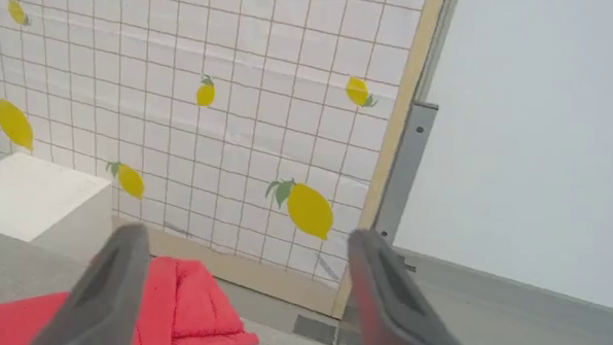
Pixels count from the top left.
Which sits in front relative to the camera, pixel (371, 89) or pixel (170, 228)?
[A] pixel (371, 89)
[B] pixel (170, 228)
[A]
Who's farther from the camera here, pixel (152, 57) or pixel (416, 332)?
[A] pixel (152, 57)
[B] pixel (416, 332)
[A]
please estimate depth for pixel (457, 81)
[A] 90.8 cm
[B] 133.9 cm
[A]
Quick check: how far is pixel (170, 228) from pixel (534, 130)?
[A] 31.3 cm
[B] 7.1 cm
[C] 14.9 cm
[D] 65.6 cm
[D]
